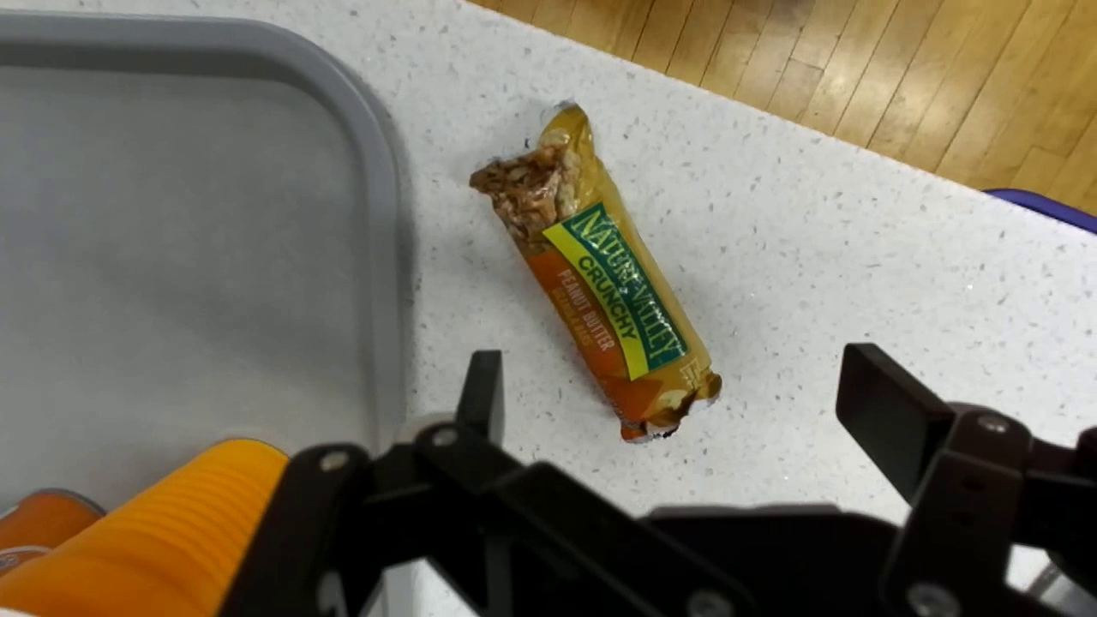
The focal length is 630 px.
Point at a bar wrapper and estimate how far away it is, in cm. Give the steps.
Position in the image: (550, 189)
Endpoints: (529, 152), (686, 412)
Span in the image = √((686 − 529)² + (412 − 152)²) = 304 px
Physical span ≈ 11.4 cm
Distance from the camera = focal length × physical span / span in the image = 630 × 11.4 / 304 = 23.6 cm
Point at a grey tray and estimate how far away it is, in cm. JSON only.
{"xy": [200, 272], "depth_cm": 26.8}
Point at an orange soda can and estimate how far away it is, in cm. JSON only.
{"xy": [55, 512], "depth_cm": 30.2}
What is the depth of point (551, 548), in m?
0.082
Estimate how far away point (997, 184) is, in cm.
103.1
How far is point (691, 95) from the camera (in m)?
0.225
